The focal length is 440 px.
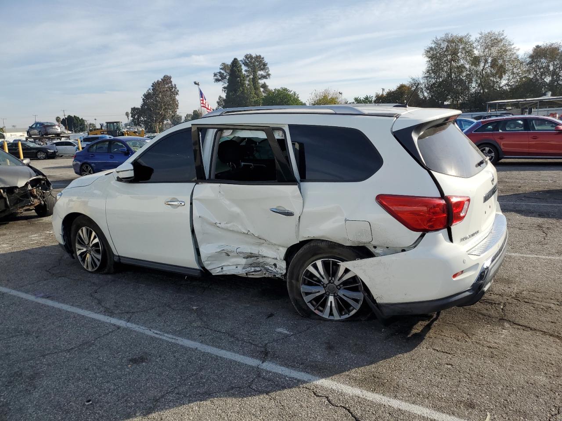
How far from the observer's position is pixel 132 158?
481 cm

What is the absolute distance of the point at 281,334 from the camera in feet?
12.1

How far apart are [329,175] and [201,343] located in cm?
172

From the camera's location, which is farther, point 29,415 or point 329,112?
point 329,112

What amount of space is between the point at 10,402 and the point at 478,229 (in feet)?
11.8

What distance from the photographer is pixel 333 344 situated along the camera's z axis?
3.49m

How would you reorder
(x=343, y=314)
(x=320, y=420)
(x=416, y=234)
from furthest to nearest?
(x=343, y=314) → (x=416, y=234) → (x=320, y=420)

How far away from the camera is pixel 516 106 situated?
39750 millimetres

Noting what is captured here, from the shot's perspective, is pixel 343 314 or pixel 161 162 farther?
pixel 161 162

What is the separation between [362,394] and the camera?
9.42 ft

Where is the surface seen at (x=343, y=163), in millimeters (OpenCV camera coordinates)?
(502, -375, 3541)

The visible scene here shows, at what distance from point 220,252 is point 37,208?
662 cm

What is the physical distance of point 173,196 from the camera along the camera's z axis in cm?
436

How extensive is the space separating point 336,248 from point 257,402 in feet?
4.30

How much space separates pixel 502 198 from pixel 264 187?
710 cm

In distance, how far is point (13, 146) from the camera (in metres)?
31.5

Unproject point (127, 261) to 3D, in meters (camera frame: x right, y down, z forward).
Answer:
(-1.71, 0.57, 4.93)

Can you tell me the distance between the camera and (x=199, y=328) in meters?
3.88

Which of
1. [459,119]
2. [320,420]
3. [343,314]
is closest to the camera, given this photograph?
[320,420]

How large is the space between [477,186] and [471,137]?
41.9 ft

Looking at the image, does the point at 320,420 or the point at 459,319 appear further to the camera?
the point at 459,319

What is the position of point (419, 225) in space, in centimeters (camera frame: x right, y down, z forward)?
(99, 11, 317)

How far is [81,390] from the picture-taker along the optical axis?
300 centimetres
